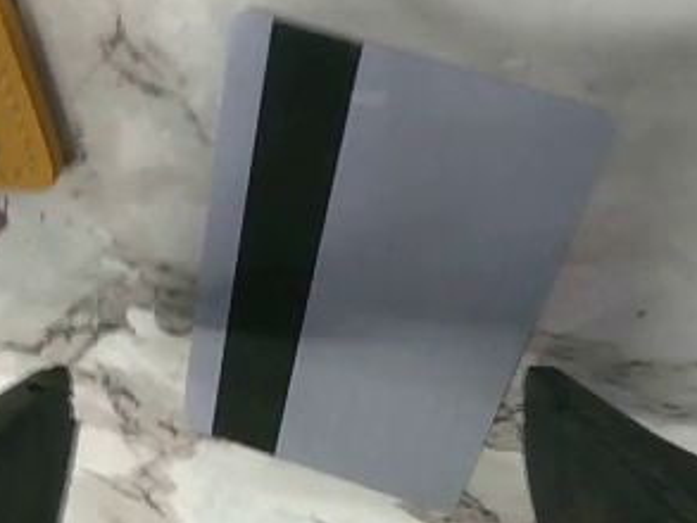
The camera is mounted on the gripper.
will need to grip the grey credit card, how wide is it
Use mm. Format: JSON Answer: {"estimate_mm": 55}
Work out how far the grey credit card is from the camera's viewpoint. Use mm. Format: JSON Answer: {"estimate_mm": 146}
